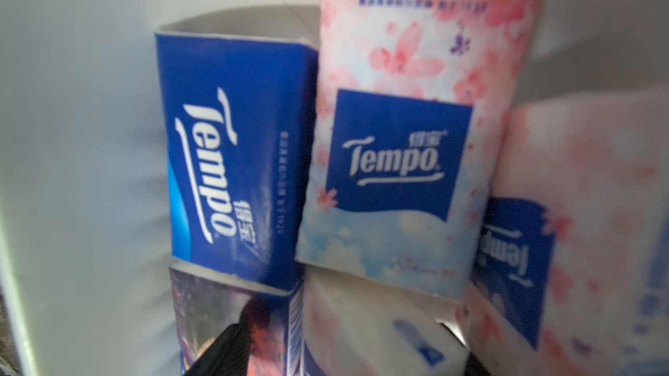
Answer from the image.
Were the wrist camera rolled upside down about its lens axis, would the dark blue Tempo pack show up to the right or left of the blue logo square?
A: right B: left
A
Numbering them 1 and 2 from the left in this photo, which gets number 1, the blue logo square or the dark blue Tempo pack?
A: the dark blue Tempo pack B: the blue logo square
A
